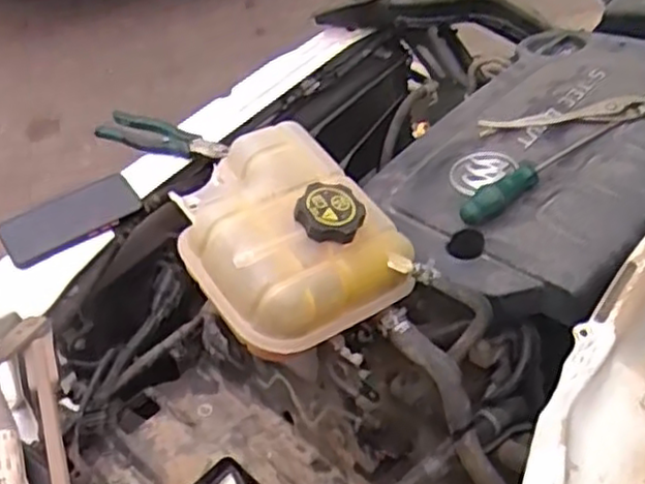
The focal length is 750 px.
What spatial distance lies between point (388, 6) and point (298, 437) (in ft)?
2.187

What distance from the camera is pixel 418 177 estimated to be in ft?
2.801

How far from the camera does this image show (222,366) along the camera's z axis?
0.893 metres

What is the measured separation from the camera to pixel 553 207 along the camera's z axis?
30.39 inches

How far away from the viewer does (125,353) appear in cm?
94.8

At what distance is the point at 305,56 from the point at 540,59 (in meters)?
0.341

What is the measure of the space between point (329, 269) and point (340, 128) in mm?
597

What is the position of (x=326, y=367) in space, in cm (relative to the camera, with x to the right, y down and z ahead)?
(0.3, 11.9, 70.9)

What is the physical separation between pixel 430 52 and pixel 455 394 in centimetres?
79.7

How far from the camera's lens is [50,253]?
84.4cm

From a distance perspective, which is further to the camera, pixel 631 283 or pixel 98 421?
pixel 98 421

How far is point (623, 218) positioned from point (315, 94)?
0.542m

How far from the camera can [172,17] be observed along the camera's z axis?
2587 millimetres

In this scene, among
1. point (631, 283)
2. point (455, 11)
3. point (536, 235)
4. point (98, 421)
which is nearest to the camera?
point (631, 283)

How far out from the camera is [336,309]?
0.676 m

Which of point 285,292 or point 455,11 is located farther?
point 455,11

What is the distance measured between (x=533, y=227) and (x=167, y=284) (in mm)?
475

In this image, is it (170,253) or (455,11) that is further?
(455,11)

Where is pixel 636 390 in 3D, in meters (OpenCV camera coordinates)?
(0.237, 0.112, 0.581)

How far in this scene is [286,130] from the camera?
2.553 ft

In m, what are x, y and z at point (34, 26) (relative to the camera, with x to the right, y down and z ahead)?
(-0.973, -0.729, 2.486)

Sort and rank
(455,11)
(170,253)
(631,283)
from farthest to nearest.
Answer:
(455,11)
(170,253)
(631,283)

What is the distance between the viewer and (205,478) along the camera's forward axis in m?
0.780
